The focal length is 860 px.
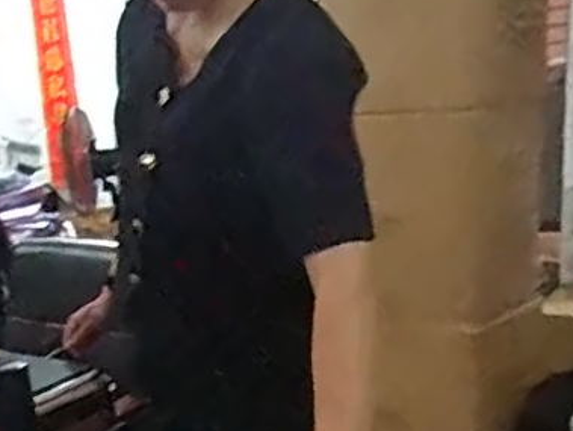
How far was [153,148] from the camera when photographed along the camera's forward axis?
118.5cm

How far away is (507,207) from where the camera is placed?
2.111 m

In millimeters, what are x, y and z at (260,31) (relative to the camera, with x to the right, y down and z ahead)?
(-37, -222, 1112)

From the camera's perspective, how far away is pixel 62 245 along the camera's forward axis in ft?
6.433

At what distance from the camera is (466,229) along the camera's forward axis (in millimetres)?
2027

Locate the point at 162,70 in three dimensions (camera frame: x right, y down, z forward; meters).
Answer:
(-0.167, -0.190, 1.169)

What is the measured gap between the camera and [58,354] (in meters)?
1.460

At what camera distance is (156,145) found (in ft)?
3.883

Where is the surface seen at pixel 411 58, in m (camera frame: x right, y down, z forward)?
(0.275, -0.353, 2.153)

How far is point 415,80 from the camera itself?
7.130 ft

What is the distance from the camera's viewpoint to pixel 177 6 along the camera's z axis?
106.5 centimetres

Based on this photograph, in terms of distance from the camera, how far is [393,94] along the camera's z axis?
220.0 cm
